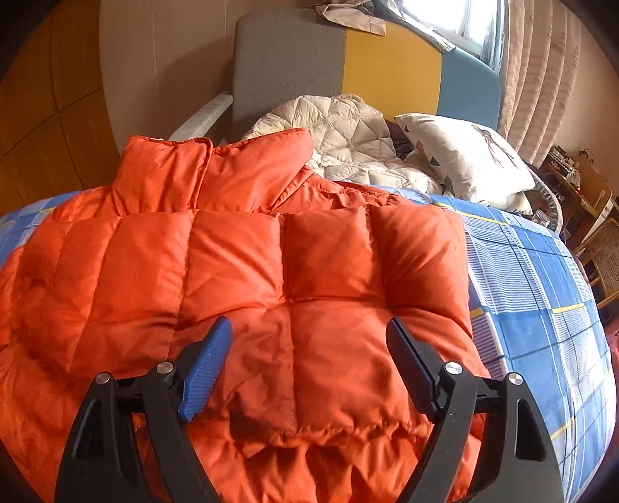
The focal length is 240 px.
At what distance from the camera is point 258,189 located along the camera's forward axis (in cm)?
19.4

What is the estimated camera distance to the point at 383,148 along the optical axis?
0.627 m

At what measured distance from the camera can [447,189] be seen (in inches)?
20.00

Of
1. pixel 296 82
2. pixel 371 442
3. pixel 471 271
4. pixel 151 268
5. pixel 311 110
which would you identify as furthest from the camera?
pixel 296 82

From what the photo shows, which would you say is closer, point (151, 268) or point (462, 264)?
point (151, 268)

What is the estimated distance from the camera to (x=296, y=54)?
57.4cm

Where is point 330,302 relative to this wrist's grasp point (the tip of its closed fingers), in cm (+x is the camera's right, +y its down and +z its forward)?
(1.0, -1.2, 0.7)

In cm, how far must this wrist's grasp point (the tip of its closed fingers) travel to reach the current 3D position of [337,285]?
2.9

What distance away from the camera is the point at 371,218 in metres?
0.163

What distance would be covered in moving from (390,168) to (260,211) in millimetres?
470

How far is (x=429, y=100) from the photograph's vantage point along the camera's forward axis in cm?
66.7

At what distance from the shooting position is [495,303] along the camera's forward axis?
0.193 m

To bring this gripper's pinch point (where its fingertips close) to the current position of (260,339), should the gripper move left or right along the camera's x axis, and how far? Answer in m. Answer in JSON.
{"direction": "left", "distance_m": 0.027}

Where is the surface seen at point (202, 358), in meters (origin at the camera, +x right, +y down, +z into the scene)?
(-0.041, 0.038, 0.079)

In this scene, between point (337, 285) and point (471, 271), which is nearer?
point (337, 285)

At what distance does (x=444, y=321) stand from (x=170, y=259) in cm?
17.1

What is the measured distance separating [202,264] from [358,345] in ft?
0.337

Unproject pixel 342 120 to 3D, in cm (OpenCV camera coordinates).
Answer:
(8.8, -38.6, 58.0)

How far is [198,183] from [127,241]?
8.0 cm

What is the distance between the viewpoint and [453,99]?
2.153 feet

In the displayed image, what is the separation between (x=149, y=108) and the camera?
35.19 inches

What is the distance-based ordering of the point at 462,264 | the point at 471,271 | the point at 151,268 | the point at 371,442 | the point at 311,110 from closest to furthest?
the point at 371,442
the point at 151,268
the point at 462,264
the point at 471,271
the point at 311,110

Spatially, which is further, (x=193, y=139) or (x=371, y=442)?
(x=193, y=139)

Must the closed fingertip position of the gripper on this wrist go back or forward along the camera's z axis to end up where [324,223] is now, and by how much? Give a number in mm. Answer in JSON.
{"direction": "forward", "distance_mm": 32}

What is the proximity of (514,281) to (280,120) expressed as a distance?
1.993ft

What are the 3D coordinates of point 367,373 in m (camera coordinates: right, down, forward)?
(0.027, 0.055, 0.104)
